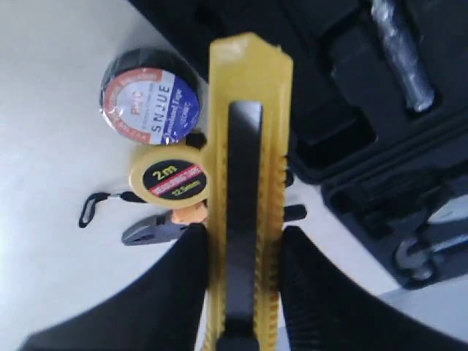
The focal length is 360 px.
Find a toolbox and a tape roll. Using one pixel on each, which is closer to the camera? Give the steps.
Toolbox: at (379, 137), depth ≈ 21.9 cm
Tape roll: at (148, 98), depth ≈ 18.9 cm
Comparison: 18.9 < 21.9
Answer: tape roll
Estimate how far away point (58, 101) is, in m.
0.206
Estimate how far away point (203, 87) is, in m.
0.208
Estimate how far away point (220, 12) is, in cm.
16.0
